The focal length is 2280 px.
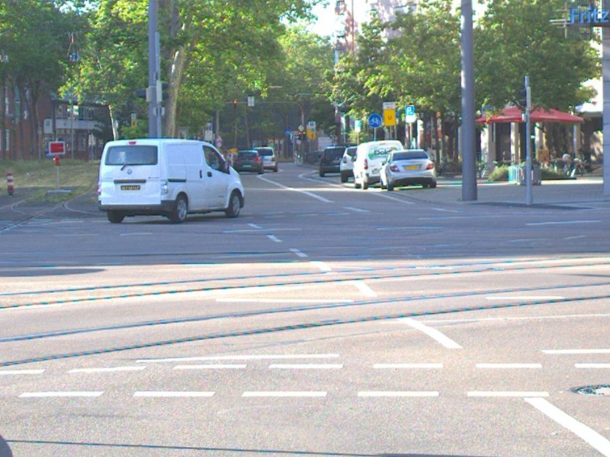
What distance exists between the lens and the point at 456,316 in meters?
21.0

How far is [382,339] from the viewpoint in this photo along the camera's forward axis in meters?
18.4

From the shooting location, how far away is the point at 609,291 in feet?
79.1

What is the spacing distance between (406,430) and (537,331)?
6325 mm

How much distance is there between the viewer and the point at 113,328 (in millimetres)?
20324

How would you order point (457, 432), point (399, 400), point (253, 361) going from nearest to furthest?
1. point (457, 432)
2. point (399, 400)
3. point (253, 361)

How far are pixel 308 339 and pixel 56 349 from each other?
205cm

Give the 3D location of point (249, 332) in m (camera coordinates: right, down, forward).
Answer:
(-0.48, 0.88, 19.50)

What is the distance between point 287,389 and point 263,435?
2.34 meters

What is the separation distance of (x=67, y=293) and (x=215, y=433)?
12.9 metres

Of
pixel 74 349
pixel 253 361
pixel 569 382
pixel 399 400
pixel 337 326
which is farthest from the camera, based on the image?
pixel 337 326

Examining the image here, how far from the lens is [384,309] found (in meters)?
22.0

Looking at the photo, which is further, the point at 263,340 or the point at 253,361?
the point at 263,340

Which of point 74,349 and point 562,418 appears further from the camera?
point 74,349

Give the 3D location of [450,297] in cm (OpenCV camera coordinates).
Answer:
(150, 72, 2357)

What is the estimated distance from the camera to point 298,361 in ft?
54.5

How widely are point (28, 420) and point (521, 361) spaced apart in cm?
471

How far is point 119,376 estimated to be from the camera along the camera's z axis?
15661 mm

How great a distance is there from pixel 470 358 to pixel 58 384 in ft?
10.6

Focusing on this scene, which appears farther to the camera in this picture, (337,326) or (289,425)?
(337,326)

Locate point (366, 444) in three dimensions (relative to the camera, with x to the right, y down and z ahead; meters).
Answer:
(0.32, 1.12, 11.88)

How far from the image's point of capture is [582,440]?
1207 cm

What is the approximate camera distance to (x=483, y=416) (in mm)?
13155
